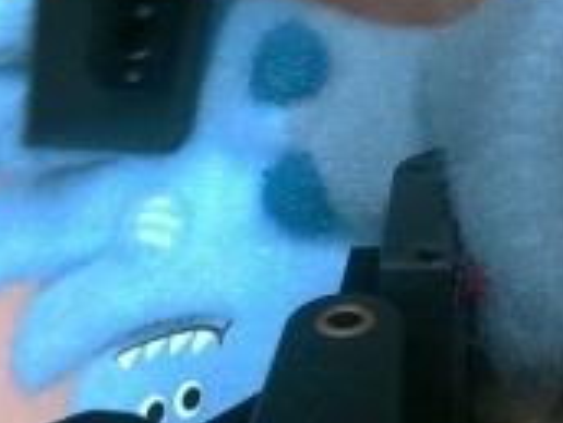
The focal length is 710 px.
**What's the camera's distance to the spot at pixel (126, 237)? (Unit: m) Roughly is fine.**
approx. 0.15 m

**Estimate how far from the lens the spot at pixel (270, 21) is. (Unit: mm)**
approx. 139 mm

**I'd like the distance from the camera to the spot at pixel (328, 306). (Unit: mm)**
approx. 75 mm

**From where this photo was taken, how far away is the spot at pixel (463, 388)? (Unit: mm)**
approx. 80 mm

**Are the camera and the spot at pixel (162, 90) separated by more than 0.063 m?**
yes

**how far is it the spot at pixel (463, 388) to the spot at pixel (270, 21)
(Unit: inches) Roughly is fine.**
approx. 3 in

